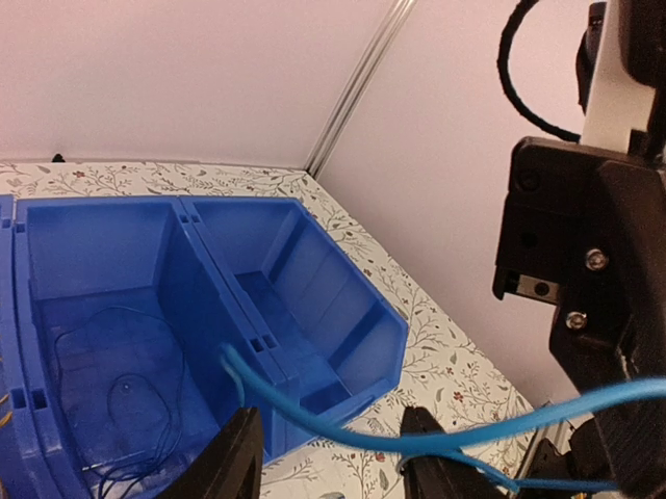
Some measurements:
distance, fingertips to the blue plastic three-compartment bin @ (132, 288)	31.7 cm
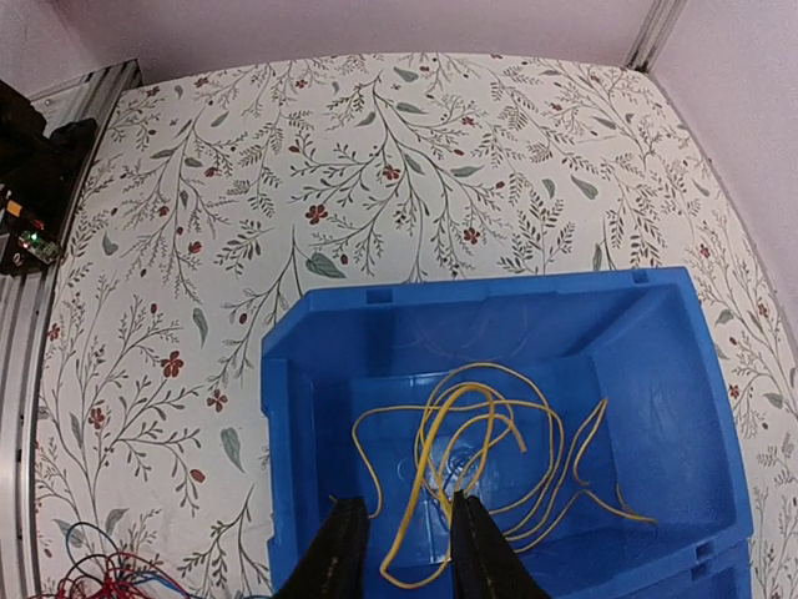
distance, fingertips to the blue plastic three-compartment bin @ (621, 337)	21.5 cm
